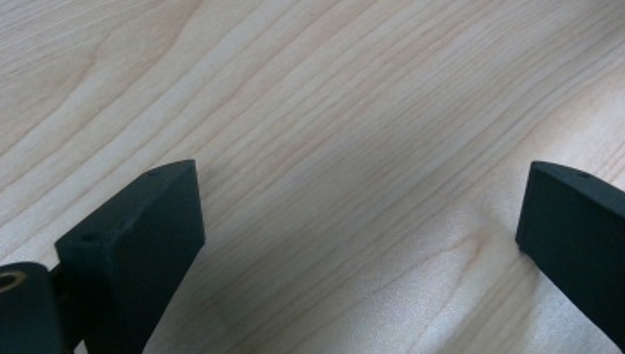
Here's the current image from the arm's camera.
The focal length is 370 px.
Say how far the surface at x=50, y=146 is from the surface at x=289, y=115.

Approx. 94mm.

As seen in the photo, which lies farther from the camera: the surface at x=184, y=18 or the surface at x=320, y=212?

The surface at x=184, y=18.

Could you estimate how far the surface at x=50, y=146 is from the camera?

Approx. 150mm.

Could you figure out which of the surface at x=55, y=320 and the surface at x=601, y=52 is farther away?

The surface at x=601, y=52.

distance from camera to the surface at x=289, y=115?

Approx. 152mm.

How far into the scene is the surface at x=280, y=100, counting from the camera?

Approx. 155mm.

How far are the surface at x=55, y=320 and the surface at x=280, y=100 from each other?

Approx. 114mm.

